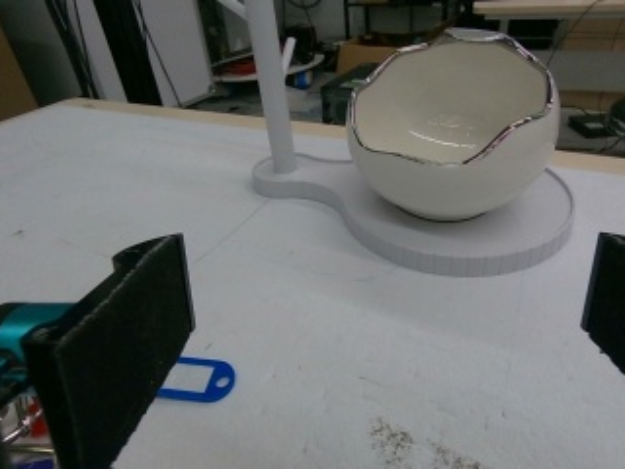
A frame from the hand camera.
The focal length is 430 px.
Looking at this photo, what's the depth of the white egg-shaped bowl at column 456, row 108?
The white egg-shaped bowl at column 456, row 108 sits about 0.314 m away.
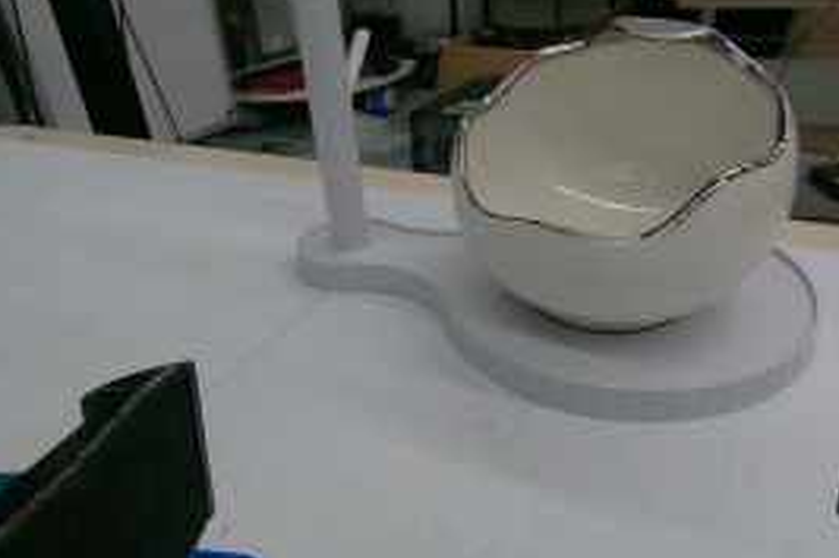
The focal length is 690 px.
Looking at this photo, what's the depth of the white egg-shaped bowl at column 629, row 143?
The white egg-shaped bowl at column 629, row 143 sits about 0.310 m away.
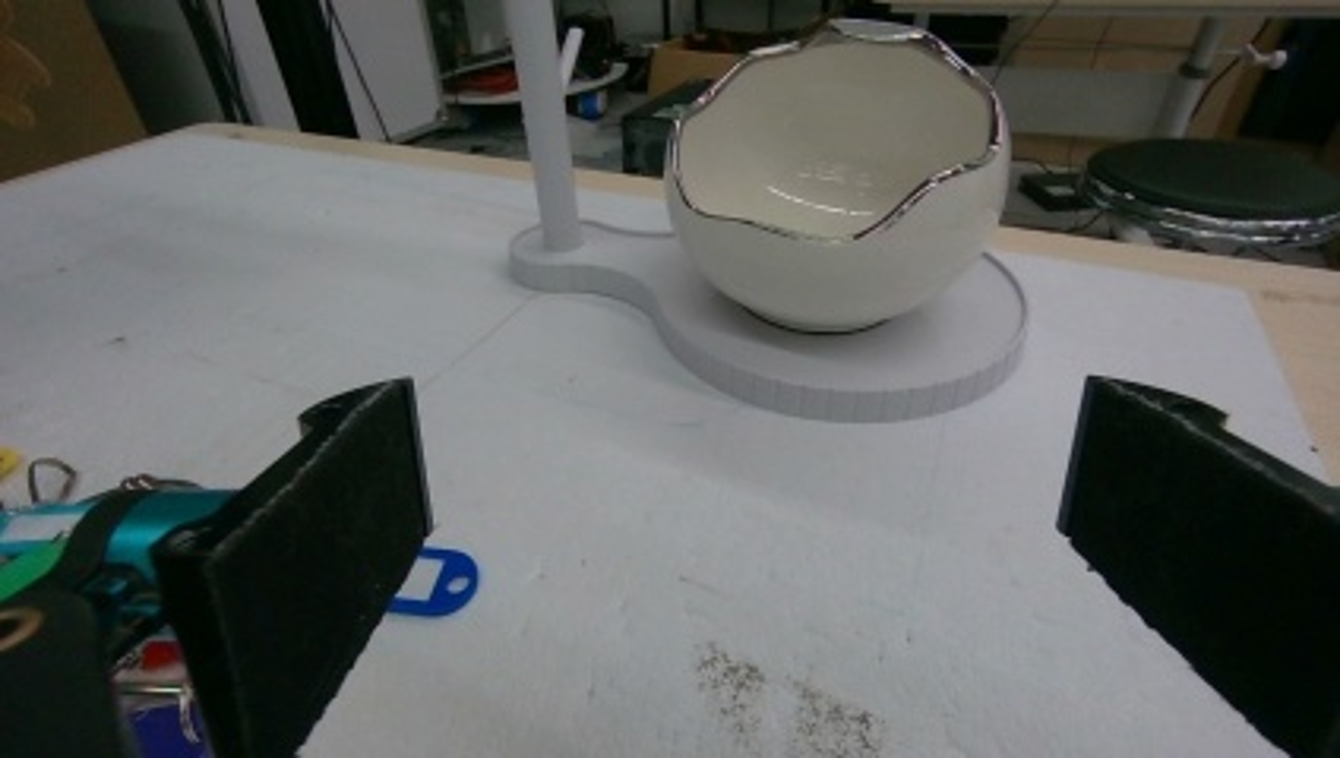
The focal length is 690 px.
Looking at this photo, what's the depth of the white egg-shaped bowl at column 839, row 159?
The white egg-shaped bowl at column 839, row 159 sits about 0.315 m away.
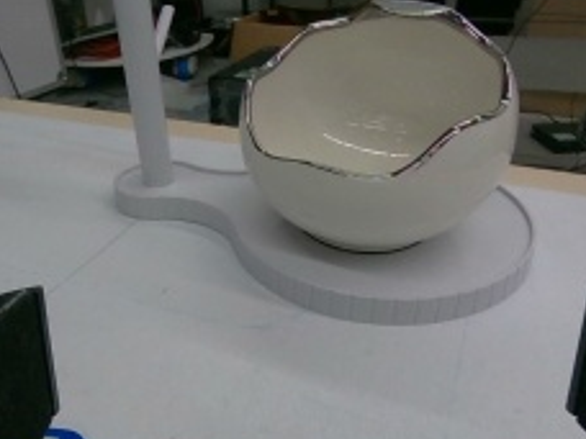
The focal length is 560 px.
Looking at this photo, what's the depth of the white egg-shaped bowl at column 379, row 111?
The white egg-shaped bowl at column 379, row 111 sits about 0.317 m away.
